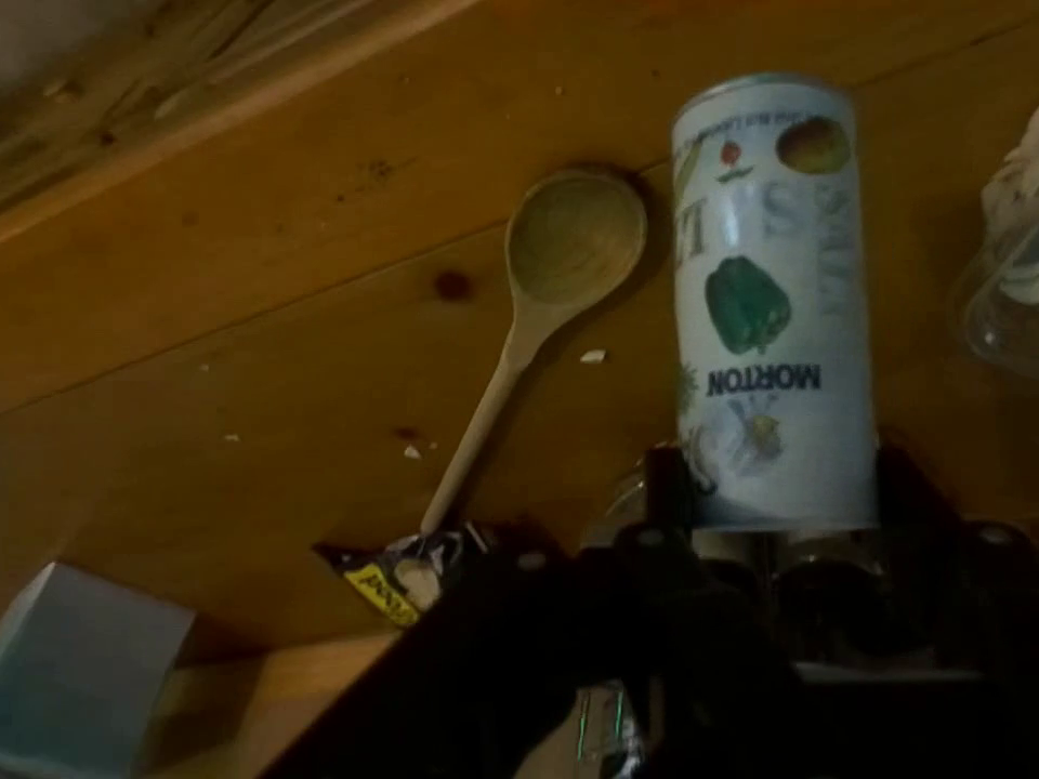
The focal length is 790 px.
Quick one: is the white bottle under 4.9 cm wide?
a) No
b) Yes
b) Yes
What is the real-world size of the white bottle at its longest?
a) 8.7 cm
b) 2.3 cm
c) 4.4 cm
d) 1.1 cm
a) 8.7 cm
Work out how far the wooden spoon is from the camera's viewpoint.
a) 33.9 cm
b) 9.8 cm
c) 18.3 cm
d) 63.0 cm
a) 33.9 cm
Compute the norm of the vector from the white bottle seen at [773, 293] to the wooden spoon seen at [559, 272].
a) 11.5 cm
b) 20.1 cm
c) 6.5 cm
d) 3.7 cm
b) 20.1 cm
